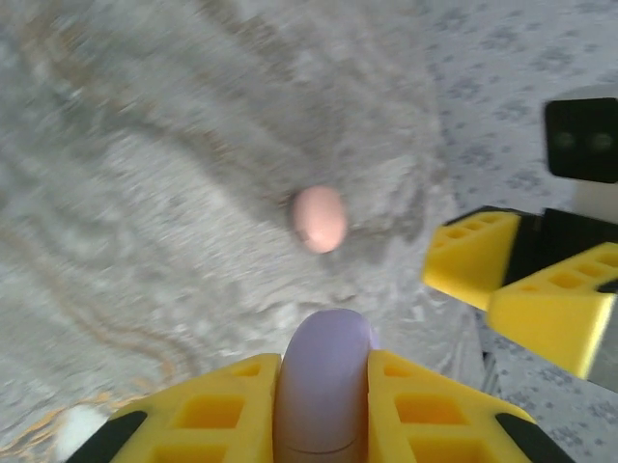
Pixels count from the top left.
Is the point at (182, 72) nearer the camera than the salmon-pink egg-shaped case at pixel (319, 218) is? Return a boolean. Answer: True
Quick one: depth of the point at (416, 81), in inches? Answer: Looks like 21.2 inches.
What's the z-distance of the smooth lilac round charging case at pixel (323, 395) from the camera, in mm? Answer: Roughly 77 millimetres from the viewpoint.
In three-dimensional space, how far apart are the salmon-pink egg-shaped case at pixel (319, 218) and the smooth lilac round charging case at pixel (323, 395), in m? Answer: Approximately 0.197 metres.
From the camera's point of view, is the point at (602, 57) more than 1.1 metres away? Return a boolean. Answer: False
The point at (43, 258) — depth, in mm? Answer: 149 millimetres from the camera.
